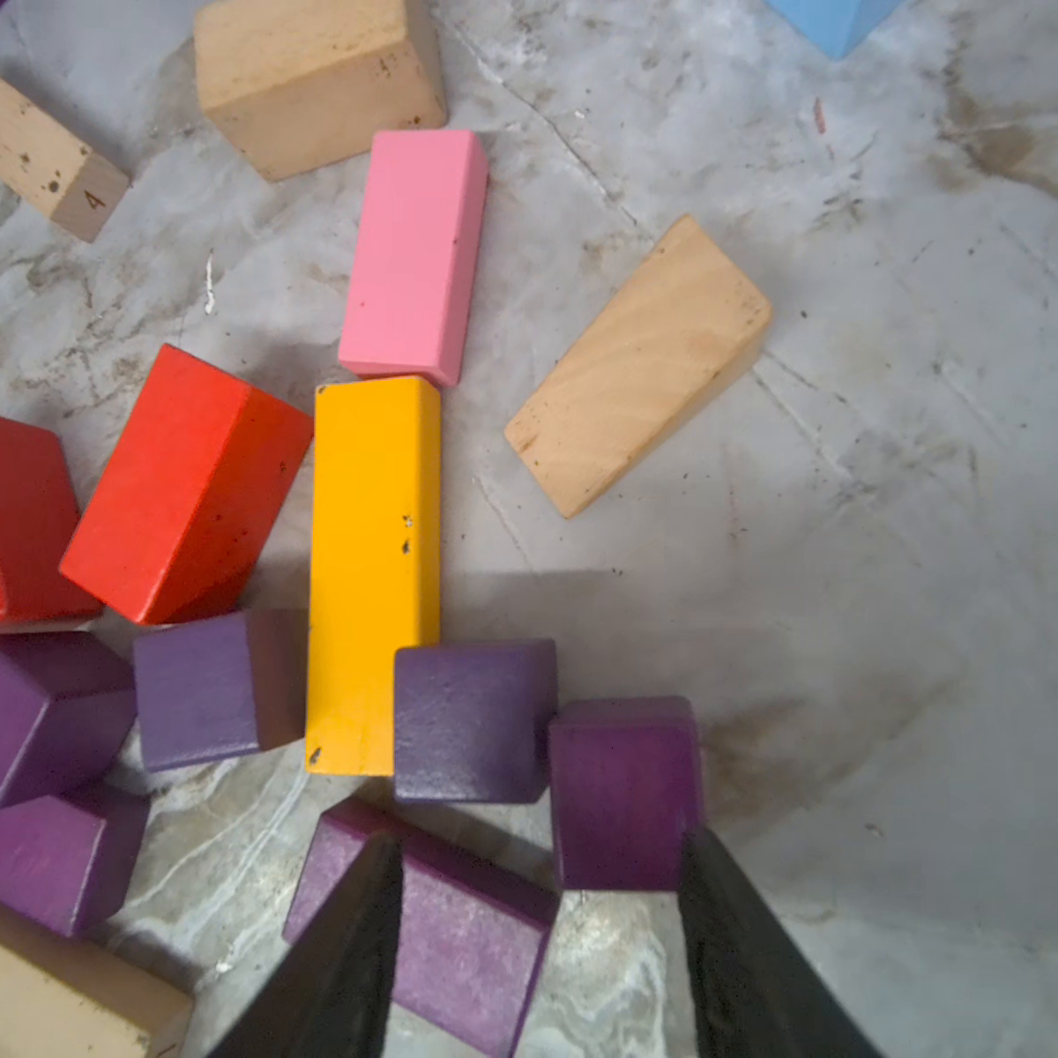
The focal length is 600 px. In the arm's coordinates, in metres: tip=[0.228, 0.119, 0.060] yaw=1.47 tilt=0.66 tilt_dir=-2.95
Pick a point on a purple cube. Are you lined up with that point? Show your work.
Purple cube: pixel (625, 789)
Where the gripper would land, going straight down: (570, 823)
Gap right in the picture ≈ 0.010 m
Gap up in the picture ≈ 0.006 m
Picture right, in the arm's axes = (cos(yaw), sin(yaw)) = (cos(1.47), sin(1.47)) = (0.101, 0.995)
Picture up, in the arm's axes = (-sin(yaw), cos(yaw)) = (-0.995, 0.101)
Move = gap right · picture right + gap up · picture up = 0.010 · (0.101, 0.995) + 0.006 · (-0.995, 0.101) = (-0.005, 0.011) m
Target = tip + move = (0.228, 0.119) + (-0.005, 0.011) = (0.223, 0.130) m
Distance to move = √((-0.005)² + 0.011²) = 0.012 m
Lined up (within 0.02 m)? 0.012 < 0.02, so yes
